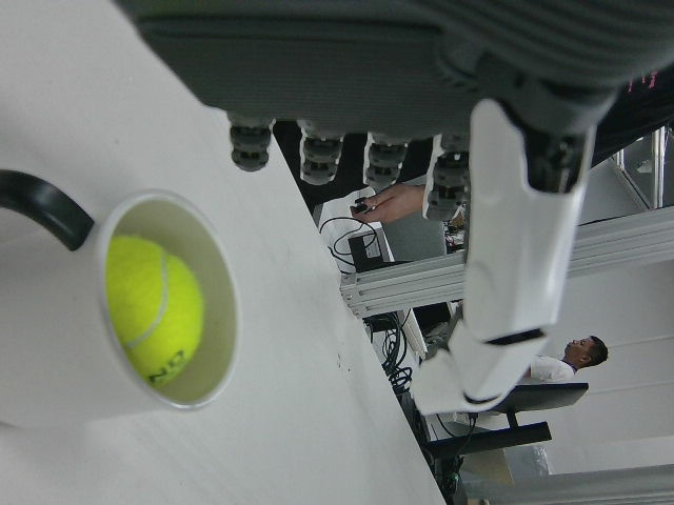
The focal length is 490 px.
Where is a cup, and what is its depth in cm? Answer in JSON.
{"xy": [62, 357], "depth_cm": 16.7}
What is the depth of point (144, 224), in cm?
21.9
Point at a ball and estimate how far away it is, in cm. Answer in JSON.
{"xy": [153, 310], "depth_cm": 20.4}
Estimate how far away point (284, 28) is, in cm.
7.7
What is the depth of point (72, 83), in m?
0.296
